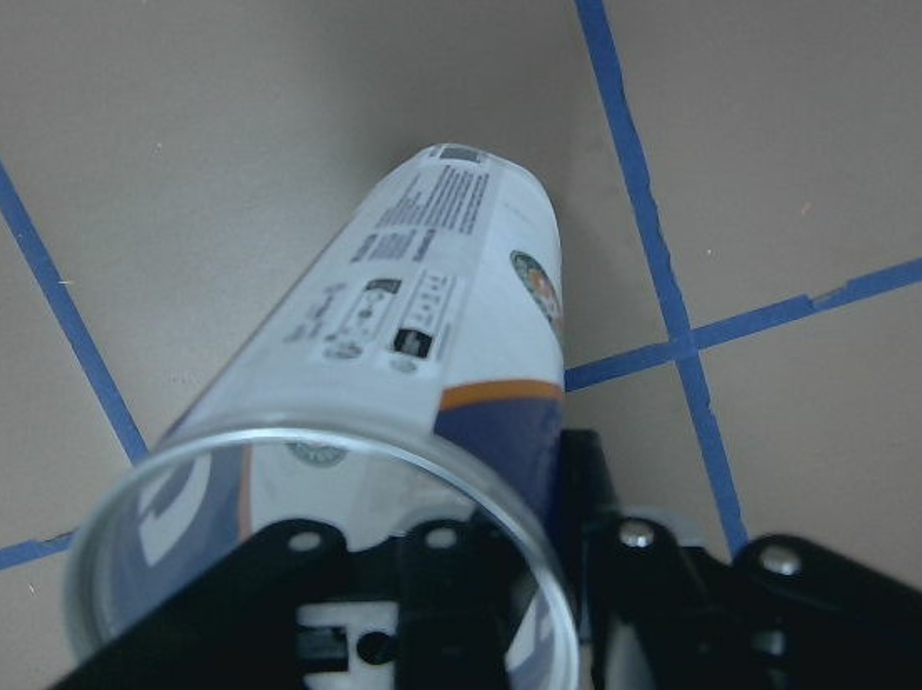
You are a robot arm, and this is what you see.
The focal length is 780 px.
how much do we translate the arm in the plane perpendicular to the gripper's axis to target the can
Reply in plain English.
You'd go 3.0 centimeters left and 2.1 centimeters up.
